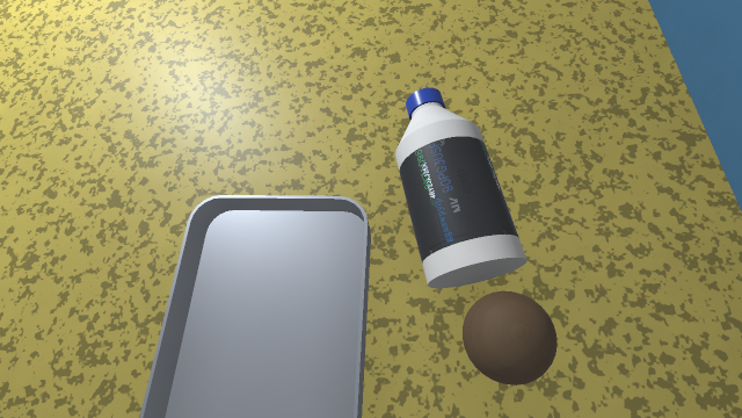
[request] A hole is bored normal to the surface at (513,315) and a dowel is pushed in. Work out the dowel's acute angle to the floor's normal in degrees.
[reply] 21 deg.
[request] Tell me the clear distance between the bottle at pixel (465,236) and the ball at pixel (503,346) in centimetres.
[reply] 1.3 centimeters.
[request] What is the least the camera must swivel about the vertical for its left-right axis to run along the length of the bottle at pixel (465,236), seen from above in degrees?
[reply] 79 deg.
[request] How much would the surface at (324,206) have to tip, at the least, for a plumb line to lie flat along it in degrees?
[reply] 1 deg.
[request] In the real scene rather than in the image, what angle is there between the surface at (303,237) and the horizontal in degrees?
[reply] 0 deg.
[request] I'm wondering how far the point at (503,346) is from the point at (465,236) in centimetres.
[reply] 6.6 centimeters.
